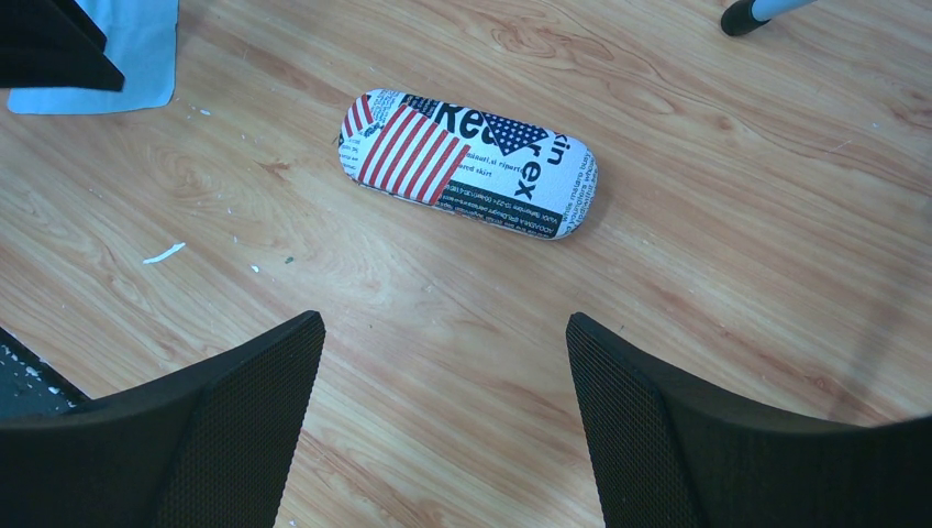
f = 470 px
lateral gap from the fingertips to the case:
Right by 0.012m
lens-to-case distance:
0.270m
